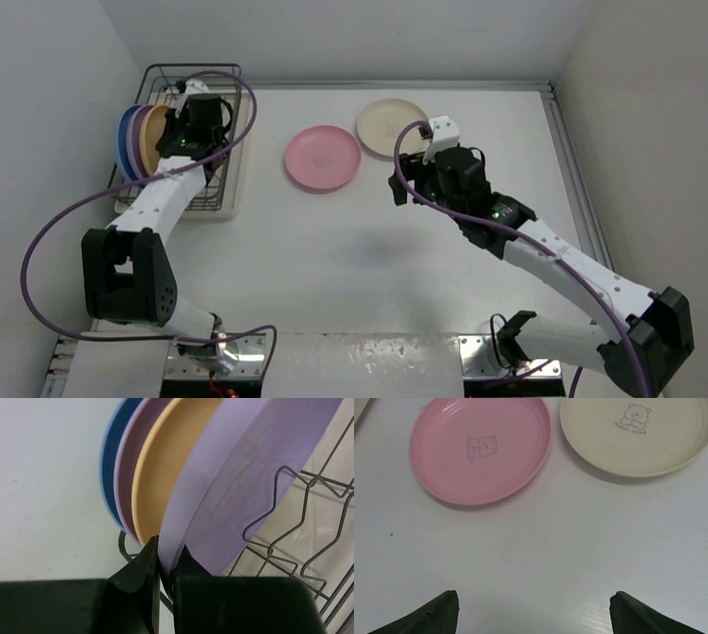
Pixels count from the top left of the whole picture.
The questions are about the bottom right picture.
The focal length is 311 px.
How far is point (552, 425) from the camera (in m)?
0.403
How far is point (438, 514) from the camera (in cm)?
41.5
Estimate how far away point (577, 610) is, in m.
0.356
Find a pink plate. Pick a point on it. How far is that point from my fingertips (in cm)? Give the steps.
Where the fingertips would meet: pixel (533, 597), depth ~ 14.9 cm
Pink plate: pixel (480, 439), depth ~ 43.5 cm
Forward = object depth - fingertip depth = 43.5 - 14.9 = 28.6 cm
Right of the fingertips ~ -8.0 cm
Down from the fingertips ~ -18.2 cm
Distance = sqrt(forward**2 + right**2 + down**2) = sqrt(28.6**2 + (-8.0)**2 + (-18.2)**2) = 34.8 cm
